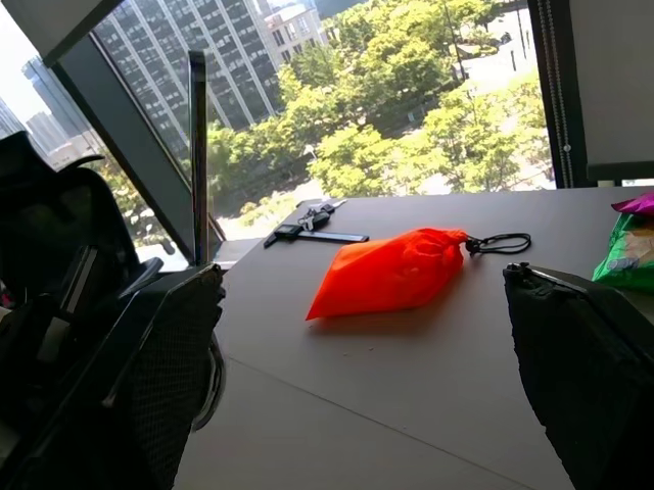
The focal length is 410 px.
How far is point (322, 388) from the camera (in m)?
0.433
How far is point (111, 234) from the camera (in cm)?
111.9
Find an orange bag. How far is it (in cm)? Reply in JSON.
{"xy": [394, 272], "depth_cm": 46.1}
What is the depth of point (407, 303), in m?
0.462
